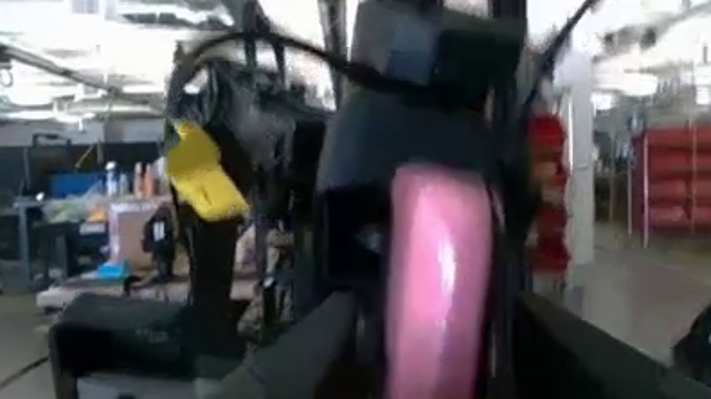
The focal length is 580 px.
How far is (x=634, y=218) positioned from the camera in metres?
5.022

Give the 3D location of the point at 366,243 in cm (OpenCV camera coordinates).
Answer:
(0.3, 1.2, 16.1)

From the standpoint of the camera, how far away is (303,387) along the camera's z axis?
6.7 cm

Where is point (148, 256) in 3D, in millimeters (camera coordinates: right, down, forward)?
(-810, 224, 2319)

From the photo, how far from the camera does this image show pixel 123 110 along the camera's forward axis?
501.2cm

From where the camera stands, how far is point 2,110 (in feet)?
15.772

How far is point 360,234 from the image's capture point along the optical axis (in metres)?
0.160

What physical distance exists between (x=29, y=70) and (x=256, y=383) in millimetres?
5513

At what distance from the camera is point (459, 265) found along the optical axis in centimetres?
9.0

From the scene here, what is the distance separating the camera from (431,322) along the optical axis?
0.090 metres

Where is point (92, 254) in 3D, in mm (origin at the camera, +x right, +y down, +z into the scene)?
(-1868, 394, 4221)

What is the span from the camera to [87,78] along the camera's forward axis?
16.021ft

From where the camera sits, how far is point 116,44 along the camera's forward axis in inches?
192.35
